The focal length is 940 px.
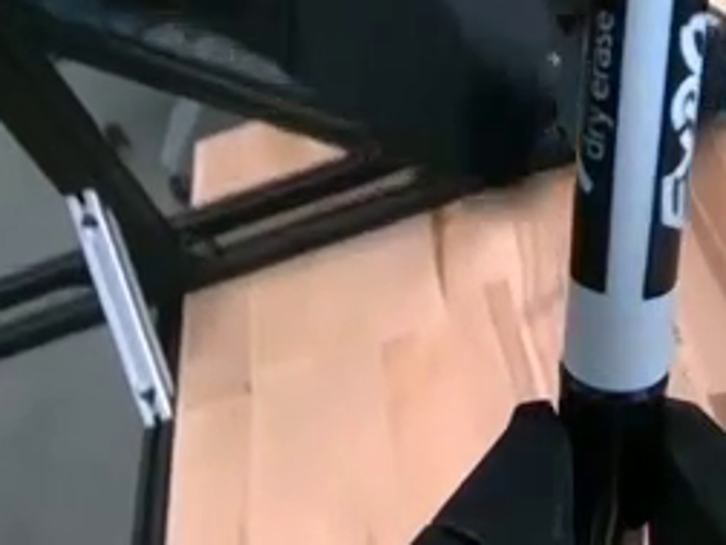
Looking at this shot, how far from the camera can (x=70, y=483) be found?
5.883 ft

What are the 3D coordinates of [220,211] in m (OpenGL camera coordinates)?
(-0.100, 0.044, -0.711)

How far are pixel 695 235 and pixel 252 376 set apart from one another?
29.4 cm

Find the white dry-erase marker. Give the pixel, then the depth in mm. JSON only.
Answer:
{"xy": [629, 79], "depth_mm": 76}

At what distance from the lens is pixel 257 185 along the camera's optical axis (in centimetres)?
72.0

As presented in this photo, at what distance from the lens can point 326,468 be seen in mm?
542

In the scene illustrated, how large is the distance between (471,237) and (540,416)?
0.528m

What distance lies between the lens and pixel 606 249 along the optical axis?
0.084 m

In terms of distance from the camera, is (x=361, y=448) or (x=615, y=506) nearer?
(x=615, y=506)

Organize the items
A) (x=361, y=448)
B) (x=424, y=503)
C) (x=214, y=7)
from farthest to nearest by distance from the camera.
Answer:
(x=361, y=448) > (x=424, y=503) > (x=214, y=7)

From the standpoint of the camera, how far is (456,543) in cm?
7.1

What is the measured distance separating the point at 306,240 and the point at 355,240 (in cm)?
3.5

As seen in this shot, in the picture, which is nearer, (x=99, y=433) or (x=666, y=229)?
(x=666, y=229)

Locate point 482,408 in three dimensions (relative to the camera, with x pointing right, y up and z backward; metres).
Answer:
(0.069, -0.077, -0.527)

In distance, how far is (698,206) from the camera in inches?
22.23

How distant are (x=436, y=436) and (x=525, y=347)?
0.074 m

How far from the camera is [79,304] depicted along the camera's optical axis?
2.338ft

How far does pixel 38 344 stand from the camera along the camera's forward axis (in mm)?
724
